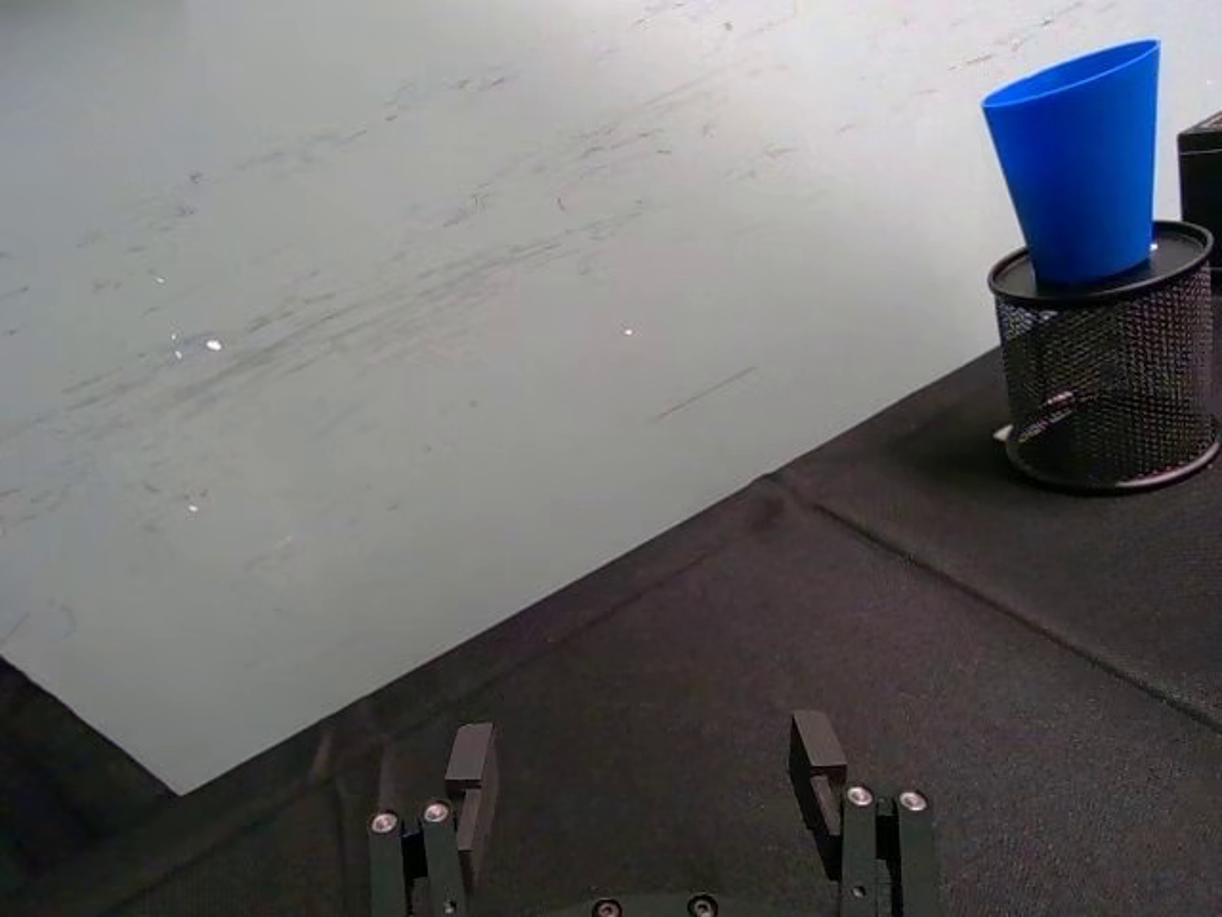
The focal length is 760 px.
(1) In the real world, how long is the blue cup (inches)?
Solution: 3.7 in
